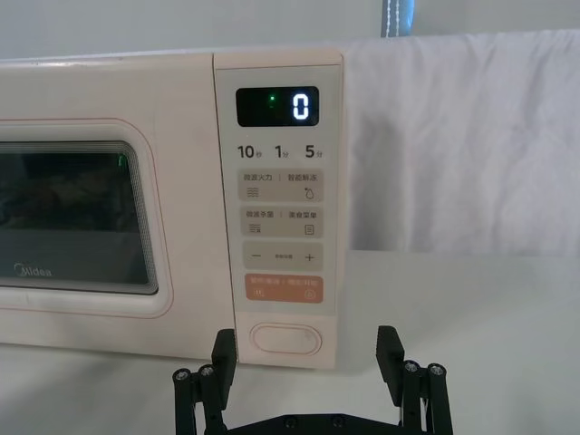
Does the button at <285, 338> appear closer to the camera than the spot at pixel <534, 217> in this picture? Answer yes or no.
Yes
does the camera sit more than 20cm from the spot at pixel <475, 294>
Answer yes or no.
Yes
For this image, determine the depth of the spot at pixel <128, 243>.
28.0cm
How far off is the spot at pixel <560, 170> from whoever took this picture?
53.0cm
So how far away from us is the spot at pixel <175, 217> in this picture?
26.0cm
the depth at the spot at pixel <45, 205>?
27.8cm
